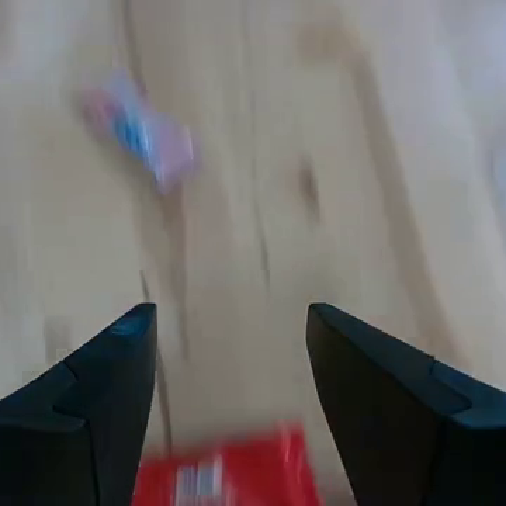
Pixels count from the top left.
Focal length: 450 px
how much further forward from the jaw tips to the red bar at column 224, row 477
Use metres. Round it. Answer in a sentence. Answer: The red bar at column 224, row 477 lies ahead of the gripper tips, along the gripper axis, by 0.03m.
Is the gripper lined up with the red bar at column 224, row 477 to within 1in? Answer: No
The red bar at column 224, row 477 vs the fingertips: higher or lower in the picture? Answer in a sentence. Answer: In the picture, the red bar at column 224, row 477 appears lower than the fingertips.
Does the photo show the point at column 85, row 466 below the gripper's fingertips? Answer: Yes.
